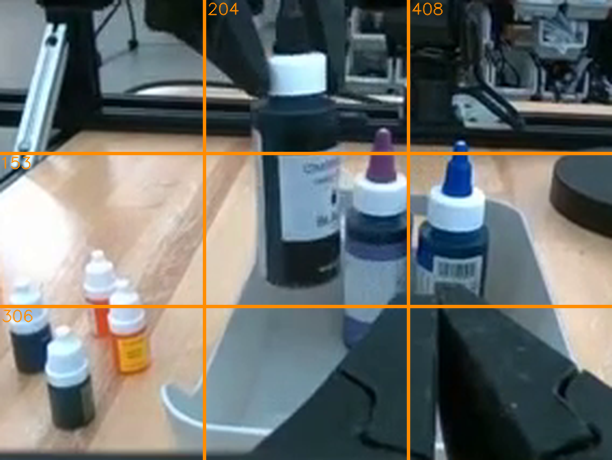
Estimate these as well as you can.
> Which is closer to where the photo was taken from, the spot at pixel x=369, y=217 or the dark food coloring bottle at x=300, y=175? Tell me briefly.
The nearer one is the dark food coloring bottle at x=300, y=175.
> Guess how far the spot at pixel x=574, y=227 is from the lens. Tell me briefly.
It's roughly 0.526m from the lens.
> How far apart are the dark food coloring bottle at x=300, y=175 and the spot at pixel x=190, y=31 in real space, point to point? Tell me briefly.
About 0.076m.
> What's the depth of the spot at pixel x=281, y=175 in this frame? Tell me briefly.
Close to 0.282m.
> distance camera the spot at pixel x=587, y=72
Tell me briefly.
Looks like 2.189m.
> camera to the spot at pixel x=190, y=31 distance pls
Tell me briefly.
Looks like 0.290m.
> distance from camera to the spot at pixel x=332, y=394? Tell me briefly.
Close to 0.071m.
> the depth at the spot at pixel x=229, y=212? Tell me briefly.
Roughly 0.553m.
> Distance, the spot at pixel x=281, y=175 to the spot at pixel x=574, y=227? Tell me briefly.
Around 0.327m, point to point.
